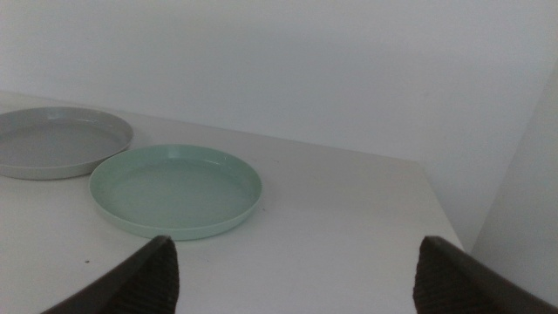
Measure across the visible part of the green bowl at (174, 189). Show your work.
Actual size ≈ 18.0 cm
Edges: (91, 192), (261, 192)
Apparent size = 261 − 91 = 170 px
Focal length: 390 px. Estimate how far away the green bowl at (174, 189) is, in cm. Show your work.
Distance from the camera = focal length × actual size / apparent size = 390 × 18.0 / 170 = 41.3 cm
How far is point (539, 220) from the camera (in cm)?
53.8
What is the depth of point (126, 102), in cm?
65.2
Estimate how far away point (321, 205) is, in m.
0.473
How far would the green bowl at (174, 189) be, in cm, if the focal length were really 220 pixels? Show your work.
Distance from the camera = focal length × actual size / apparent size = 220 × 18.0 / 170 = 23.3 cm
